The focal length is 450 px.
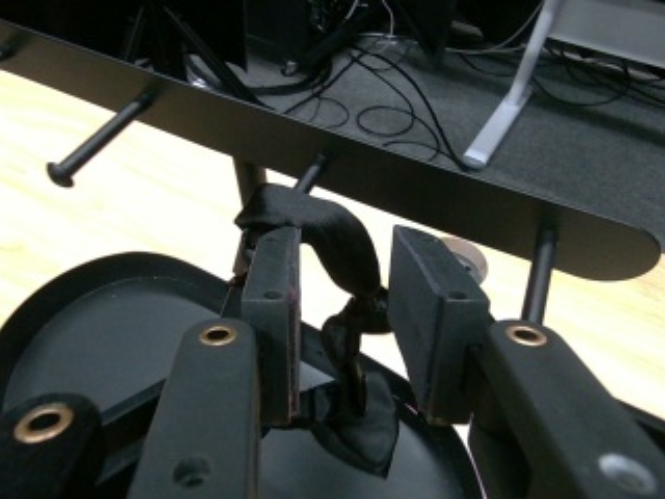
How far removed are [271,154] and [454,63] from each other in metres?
1.76

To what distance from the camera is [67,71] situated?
0.16 metres

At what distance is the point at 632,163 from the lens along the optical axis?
140.9 centimetres

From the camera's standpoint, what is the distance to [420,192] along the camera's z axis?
129 millimetres

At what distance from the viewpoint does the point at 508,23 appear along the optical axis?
5.506 feet

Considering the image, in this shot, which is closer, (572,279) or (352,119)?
(572,279)

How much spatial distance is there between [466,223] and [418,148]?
1.33 m

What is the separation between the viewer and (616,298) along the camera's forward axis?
0.33 meters

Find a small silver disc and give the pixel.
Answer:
(466, 254)

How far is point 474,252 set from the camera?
35.0 centimetres

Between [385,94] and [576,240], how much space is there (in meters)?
1.56

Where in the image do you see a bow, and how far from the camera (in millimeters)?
(337, 235), 107 millimeters

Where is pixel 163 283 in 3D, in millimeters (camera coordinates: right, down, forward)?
(-122, 25, 319)

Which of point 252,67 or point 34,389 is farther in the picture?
point 252,67

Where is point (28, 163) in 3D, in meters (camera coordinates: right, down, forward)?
(-0.282, -0.080, 0.401)

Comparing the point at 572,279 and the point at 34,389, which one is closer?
the point at 34,389

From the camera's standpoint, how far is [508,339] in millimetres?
70

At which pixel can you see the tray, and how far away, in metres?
[77, 333], 0.296 metres

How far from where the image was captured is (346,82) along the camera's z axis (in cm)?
161.9

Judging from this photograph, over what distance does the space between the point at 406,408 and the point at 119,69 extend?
22.6 cm
